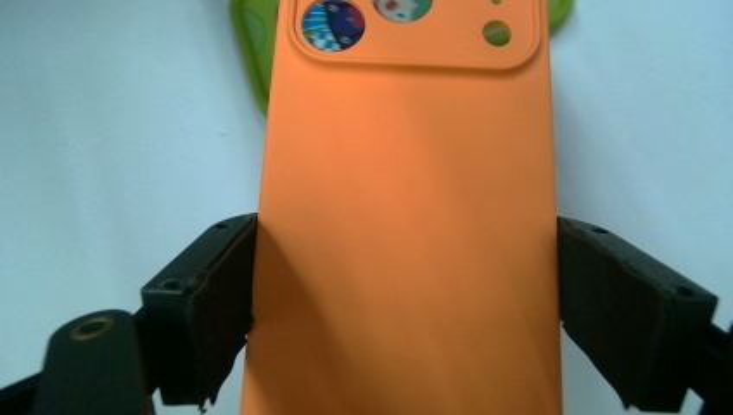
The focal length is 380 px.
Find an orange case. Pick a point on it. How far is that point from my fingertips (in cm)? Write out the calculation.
Where the fingertips would meet: at (396, 229), depth ≈ 11.2 cm
Orange case: at (408, 319), depth ≈ 7.9 cm
Ahead = object depth - fingertip depth = 7.9 - 11.2 = -3.3 cm
Right of the fingertips ≈ 0.0 cm
Down from the fingertips ≈ 1.7 cm
Distance = sqrt(ahead^2 + right^2 + down^2) = sqrt((-3.3)^2 + 0.0^2 + 1.7^2) = 3.7 cm
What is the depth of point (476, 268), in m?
0.081
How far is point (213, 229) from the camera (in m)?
0.080
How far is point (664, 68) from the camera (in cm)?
17.1
